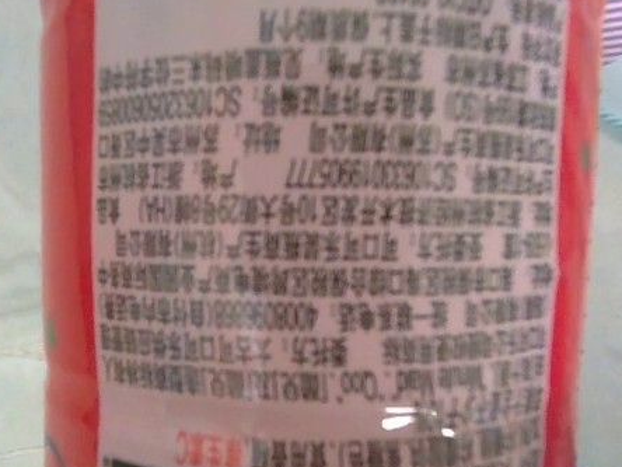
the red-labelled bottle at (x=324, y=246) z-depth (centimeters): 4.9
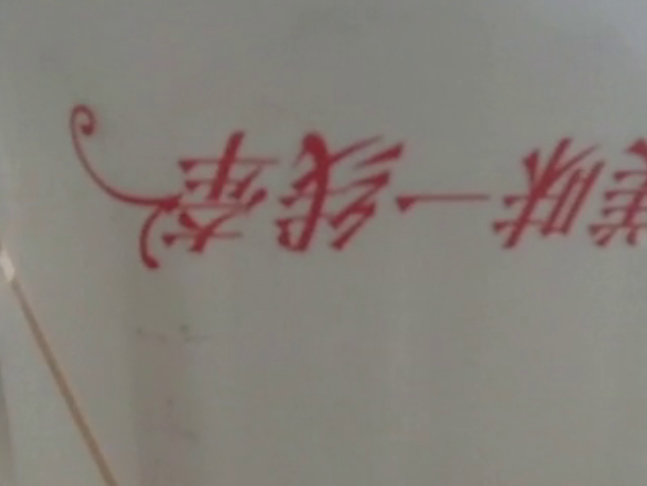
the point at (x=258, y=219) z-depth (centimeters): 6.0
